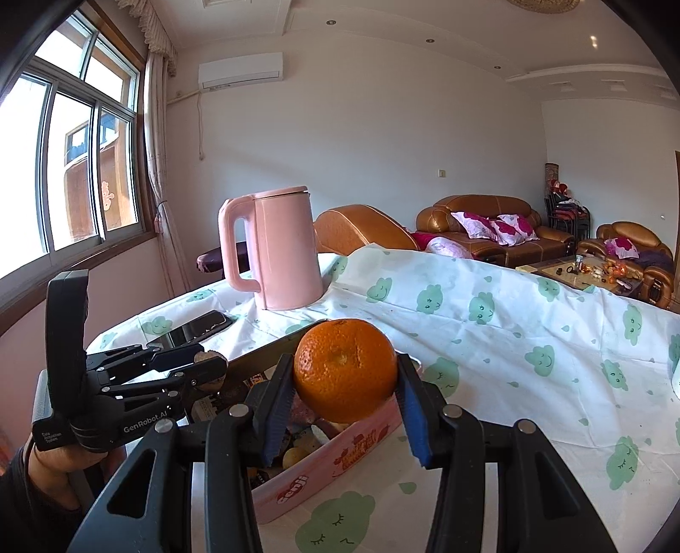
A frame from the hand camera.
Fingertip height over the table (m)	0.11
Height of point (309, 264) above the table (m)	0.06
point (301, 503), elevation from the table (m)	0.00
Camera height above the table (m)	0.20
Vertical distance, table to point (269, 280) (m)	0.05
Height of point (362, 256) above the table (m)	0.05
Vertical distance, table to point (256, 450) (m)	0.14
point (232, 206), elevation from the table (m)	0.19
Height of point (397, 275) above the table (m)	0.03
